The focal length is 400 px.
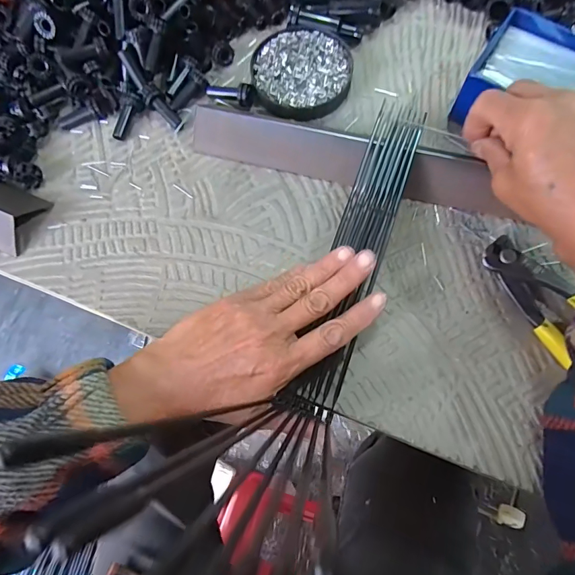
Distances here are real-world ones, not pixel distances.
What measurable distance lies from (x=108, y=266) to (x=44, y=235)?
6.1cm

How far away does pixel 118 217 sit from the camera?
0.32 meters

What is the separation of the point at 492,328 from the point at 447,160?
127mm

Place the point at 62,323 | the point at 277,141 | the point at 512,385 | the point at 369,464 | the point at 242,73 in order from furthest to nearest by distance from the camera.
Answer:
the point at 62,323 → the point at 369,464 → the point at 242,73 → the point at 277,141 → the point at 512,385

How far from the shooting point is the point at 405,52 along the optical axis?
355 mm

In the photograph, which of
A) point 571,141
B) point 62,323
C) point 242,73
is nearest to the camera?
point 571,141

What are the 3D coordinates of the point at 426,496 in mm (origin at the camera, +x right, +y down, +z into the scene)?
(139, 210, 400)

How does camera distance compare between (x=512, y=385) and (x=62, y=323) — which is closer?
(x=512, y=385)

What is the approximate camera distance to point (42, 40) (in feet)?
1.09

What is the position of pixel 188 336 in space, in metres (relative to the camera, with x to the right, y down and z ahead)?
(-0.064, 0.032, 0.259)

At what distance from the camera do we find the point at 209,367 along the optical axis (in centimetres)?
24.6

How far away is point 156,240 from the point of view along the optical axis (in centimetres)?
30.7

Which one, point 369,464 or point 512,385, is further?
point 369,464

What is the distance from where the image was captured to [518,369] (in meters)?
0.27

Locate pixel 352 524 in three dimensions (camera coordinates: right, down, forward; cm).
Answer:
(7.1, 25.8, 43.4)

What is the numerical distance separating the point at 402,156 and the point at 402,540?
367 mm

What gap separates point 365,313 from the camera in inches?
10.05

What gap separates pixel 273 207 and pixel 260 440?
0.86 meters

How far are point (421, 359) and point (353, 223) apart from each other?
0.343 ft

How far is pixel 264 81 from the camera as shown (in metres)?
0.34

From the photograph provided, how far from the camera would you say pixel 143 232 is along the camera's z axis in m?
0.31

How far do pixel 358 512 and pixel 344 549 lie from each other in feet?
0.13

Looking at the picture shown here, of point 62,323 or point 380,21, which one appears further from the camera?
point 62,323
